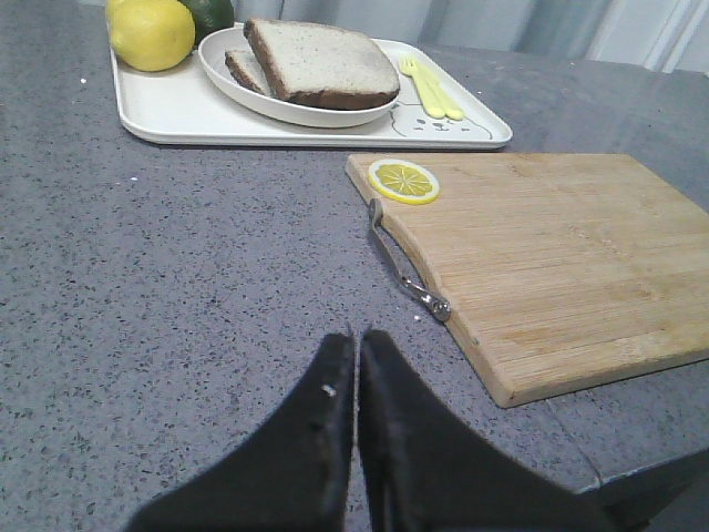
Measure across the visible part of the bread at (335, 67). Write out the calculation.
True size ≈ 13.8 cm
Edges: (257, 57), (396, 75)
Apparent size = √((396 − 257)² + (75 − 57)²) = 140 px
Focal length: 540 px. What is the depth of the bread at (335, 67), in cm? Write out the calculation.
Distance from the camera = focal length × true size / apparent size = 540 × 13.8 / 140 = 53.2 cm
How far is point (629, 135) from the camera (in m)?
0.679
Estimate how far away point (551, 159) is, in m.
0.528
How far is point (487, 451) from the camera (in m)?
0.073
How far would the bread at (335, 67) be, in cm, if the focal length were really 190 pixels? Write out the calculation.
Distance from the camera = focal length × true size / apparent size = 190 × 13.8 / 140 = 18.7 cm
